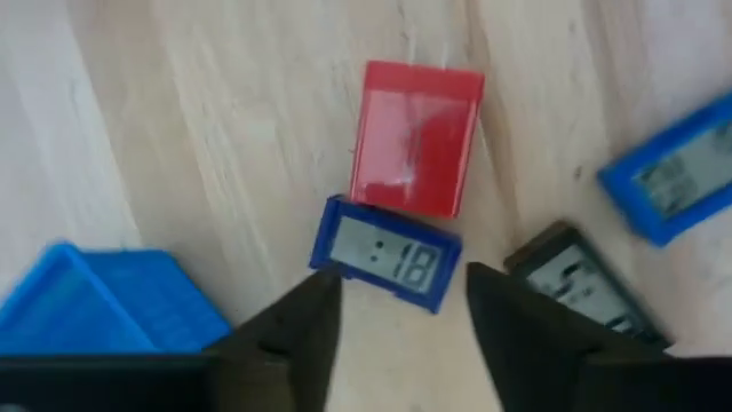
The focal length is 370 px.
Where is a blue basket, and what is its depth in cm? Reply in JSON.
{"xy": [133, 309], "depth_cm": 14.6}
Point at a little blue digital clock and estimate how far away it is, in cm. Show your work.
Pixel: (392, 252)
Edge pixels: (319, 227), (451, 276)
Size in the image = sqrt((451 - 319)^2 + (276 - 227)^2) = 141 px
Real size: about 6.2 cm
Depth = focal length * real size / size in the image = 370 * 6.2 / 141 = 16.3 cm
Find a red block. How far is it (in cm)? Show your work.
Pixel: (420, 103)
Edge pixels: (406, 211), (426, 67)
Size in the image = sqrt((426 - 406)^2 + (211 - 67)^2) = 145 px
Real size: about 5.5 cm
Depth = focal length * real size / size in the image = 370 * 5.5 / 145 = 14.0 cm
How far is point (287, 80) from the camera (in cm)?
17.7
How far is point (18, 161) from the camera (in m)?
0.214
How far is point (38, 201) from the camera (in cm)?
21.5
